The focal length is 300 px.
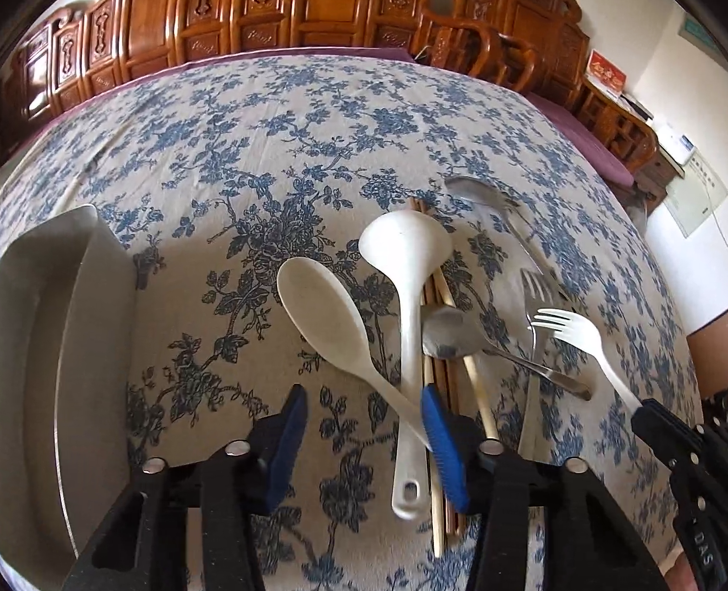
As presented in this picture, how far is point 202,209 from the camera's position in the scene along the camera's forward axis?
0.177 meters

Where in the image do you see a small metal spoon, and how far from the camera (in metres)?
[448,334], 0.144 metres

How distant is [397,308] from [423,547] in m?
0.126

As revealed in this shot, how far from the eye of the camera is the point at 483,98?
37.6 cm

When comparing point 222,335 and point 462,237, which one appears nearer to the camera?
point 222,335

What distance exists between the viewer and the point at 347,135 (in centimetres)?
24.1

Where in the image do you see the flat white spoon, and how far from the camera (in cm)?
(327, 317), 13.9 cm

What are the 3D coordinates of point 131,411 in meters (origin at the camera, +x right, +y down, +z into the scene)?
(-0.120, 0.056, 0.109)

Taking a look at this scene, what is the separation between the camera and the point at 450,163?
0.242 m

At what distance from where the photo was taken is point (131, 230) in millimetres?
162

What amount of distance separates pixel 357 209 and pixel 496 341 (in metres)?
0.121

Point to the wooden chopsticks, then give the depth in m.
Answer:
(443, 375), 0.140 m

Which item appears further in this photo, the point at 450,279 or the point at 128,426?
the point at 450,279

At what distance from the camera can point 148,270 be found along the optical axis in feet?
0.488

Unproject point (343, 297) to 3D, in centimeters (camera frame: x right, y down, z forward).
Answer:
(-1.0, 0.1, 14.6)

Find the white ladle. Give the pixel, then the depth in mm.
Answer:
(404,288), 146 mm

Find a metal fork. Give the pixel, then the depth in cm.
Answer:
(534,298), 17.8 cm

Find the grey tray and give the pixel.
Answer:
(52,327)

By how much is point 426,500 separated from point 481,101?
497 mm

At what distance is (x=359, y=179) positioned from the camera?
20.8 cm

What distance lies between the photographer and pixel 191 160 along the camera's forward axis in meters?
0.204

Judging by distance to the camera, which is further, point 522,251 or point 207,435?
point 522,251

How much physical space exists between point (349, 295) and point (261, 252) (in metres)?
0.059
